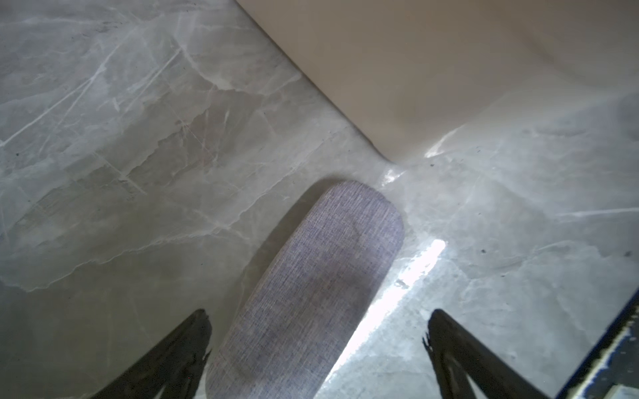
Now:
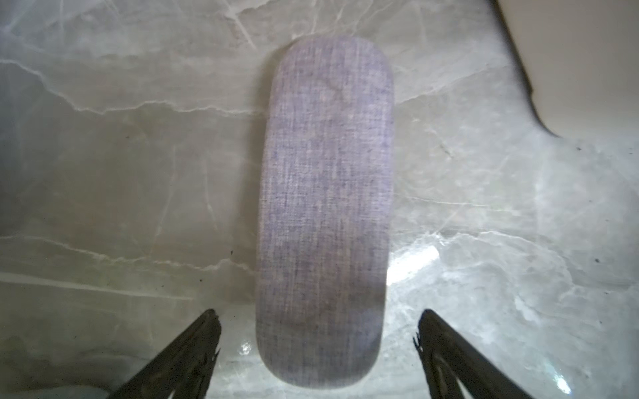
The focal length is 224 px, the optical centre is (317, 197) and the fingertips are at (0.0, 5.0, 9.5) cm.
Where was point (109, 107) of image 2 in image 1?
[51, 280]
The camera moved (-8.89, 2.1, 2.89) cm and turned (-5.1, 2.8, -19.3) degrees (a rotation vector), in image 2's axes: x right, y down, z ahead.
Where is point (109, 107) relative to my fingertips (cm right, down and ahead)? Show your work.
Same point in image 1: (51, 280)
Lens distortion: small
Without the rotation = (51, 280) rotated by (5.1, -2.8, 19.3) degrees = (16, 165)
Shift in x = 16 - 109 = -93 px
Pixels from centre = 16 - 317 = -301 px
Depth = (focal length * move right - pixels from centre * move ahead) / shift = (224 * (-8.89) - (-301) * 2.89) / (-93) = (-1991.36 - (-869.89)) / (-93) = -1121.47 / (-93) = 12.1 cm
Right of the camera ~ -11.3 cm
Down from the camera ~ -4.5 cm
Offset = (right, down, depth) - fingertips = (-11.3, -4.5, 12.1) - (0.0, 5.0, 9.5) = (-11.3, -9.5, 2.6) cm
Would the fingertips close on that exact spot? no
